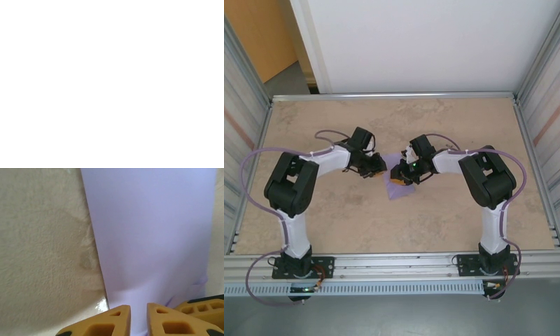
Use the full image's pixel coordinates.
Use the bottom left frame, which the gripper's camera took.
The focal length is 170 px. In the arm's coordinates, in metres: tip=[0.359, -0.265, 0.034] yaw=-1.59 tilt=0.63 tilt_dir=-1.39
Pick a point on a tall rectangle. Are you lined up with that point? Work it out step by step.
Tall rectangle: at (150, 224)
Going straight down, the gripper lands at: (121, 295)
Gap right in the picture: about 0.021 m
Gap up in the picture: about 0.043 m
Picture right, in the arm's axes = (cos(yaw), sin(yaw)) = (cos(-1.59), sin(-1.59)) = (-0.019, -1.000)
Picture up, in the arm's axes = (-sin(yaw), cos(yaw)) = (1.000, -0.019)
Move = gap right * picture right + gap up * picture up = 0.021 * (-0.019, -1.000) + 0.043 * (1.000, -0.019) = (0.043, -0.022) m
Goal = tip + move = (0.359, -0.265) + (0.043, -0.022) = (0.402, -0.287) m
Length of the move = sqrt(0.043^2 + (-0.022)^2) = 0.048 m
Lined up (within 0.02 m)? 0.048 >= 0.02, so no
